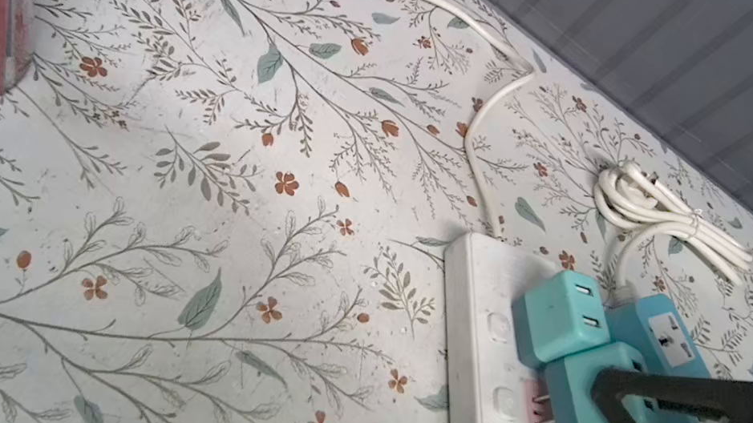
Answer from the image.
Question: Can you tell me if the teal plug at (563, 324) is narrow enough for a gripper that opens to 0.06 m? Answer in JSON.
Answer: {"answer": true}

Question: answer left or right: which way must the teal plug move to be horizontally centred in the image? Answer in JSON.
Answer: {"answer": "left"}

